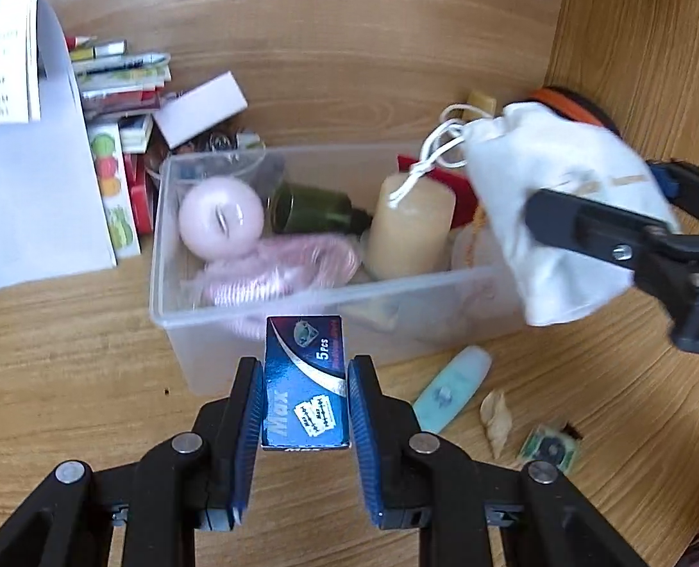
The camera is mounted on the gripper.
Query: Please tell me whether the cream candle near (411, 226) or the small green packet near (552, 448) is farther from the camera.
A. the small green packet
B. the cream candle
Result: B
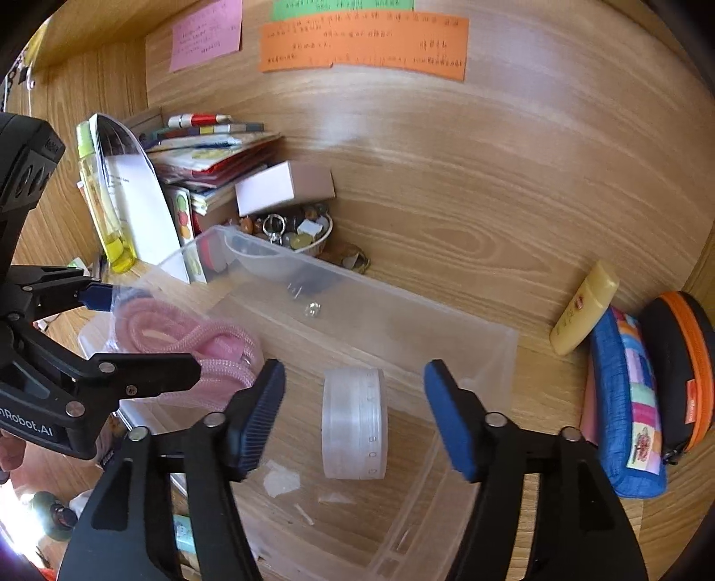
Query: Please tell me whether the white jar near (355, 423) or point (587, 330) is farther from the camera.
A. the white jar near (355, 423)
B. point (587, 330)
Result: B
